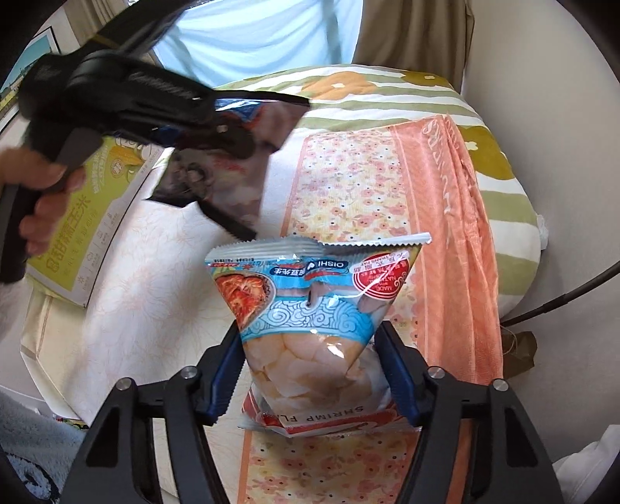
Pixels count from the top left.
between point x=435, y=216 and point x=364, y=165 which is further from camera
Answer: point x=364, y=165
The orange floral cloth @ x=360, y=182 further away than point x=300, y=304? True or false?
Answer: true
Find the depth of point x=128, y=332.
Answer: around 19 cm
How big is the depth gap between point x=505, y=226 and point x=452, y=210?
Answer: around 20 cm
Give me the direct distance from the orange floral cloth @ x=360, y=182 to point x=452, y=210.
Answer: around 10 cm
I'd like to know the distance between point x=128, y=332 and point x=364, y=165.
Answer: around 32 cm
How far from the camera would you say point x=169, y=246 is?
Answer: around 23 cm
